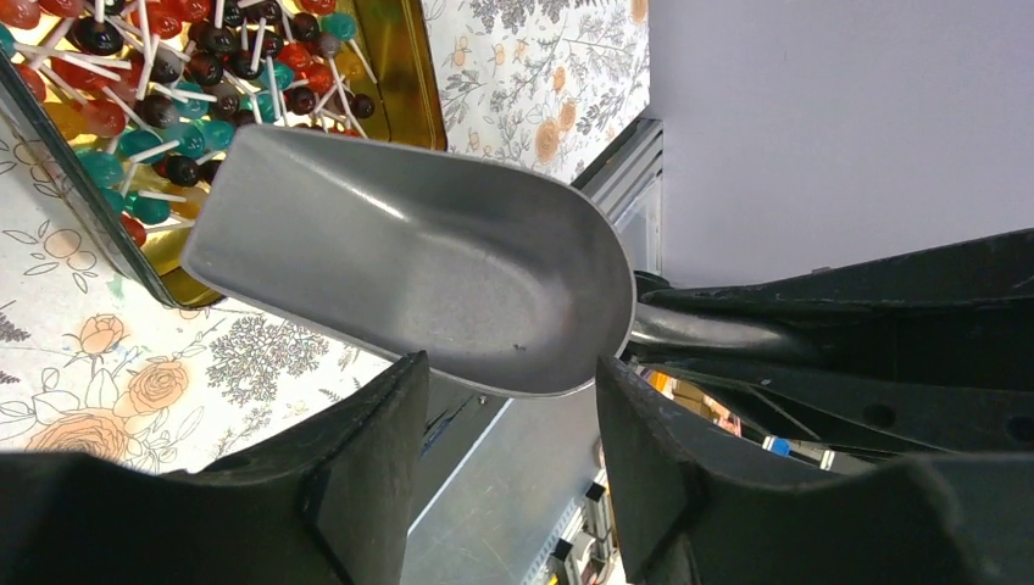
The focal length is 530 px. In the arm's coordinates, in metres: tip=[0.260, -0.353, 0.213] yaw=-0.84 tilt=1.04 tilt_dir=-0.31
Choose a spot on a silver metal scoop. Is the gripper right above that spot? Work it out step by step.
Silver metal scoop: pixel (415, 249)
Where the gripper would land: (386, 318)
Offset right in the image: about 0.022 m
Offset up in the image: about 0.017 m
Image right, in the arm's axes = (cos(yaw), sin(yaw)) = (cos(-0.84), sin(-0.84)) = (0.667, -0.745)
Image up, in the arm's axes = (-sin(yaw), cos(yaw)) = (0.745, 0.667)
Move = offset right * image right + offset up * image up = 0.022 * (0.667, -0.745) + 0.017 * (0.745, 0.667) = (0.027, -0.005) m
New position = tip + move = (0.260, -0.353) + (0.027, -0.005) = (0.287, -0.358) m
Distance to move = sqrt(0.027^2 + (-0.005)^2) = 0.027 m
Lined up (within 0.02 m)? 0.027 >= 0.02, so no
